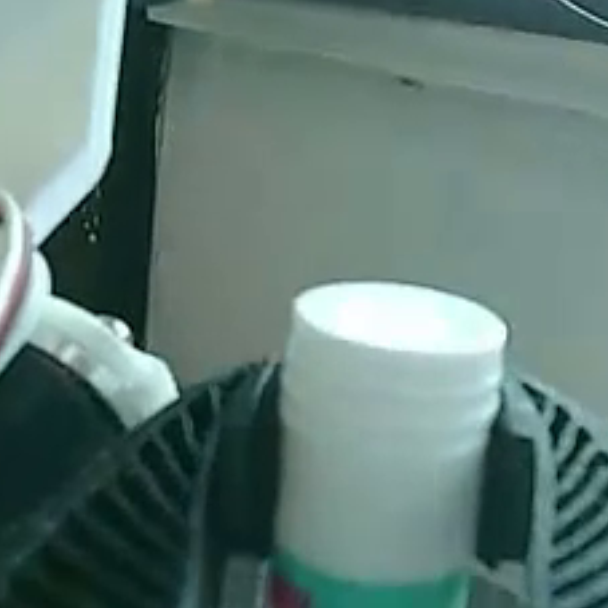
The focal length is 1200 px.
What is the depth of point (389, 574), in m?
0.11
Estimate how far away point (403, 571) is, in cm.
11.3
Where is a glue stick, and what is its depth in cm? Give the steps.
Location: (387, 397)
Opposite edges: (273, 543), (470, 562)
Apparent span = √((470 − 273)² + (562 − 543)²) = 198 px
Physical span ≈ 1.9 cm
Depth = focal length × physical span / apparent span = 1200 × 1.9 / 198 = 11.5 cm
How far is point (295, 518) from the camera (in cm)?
11.5
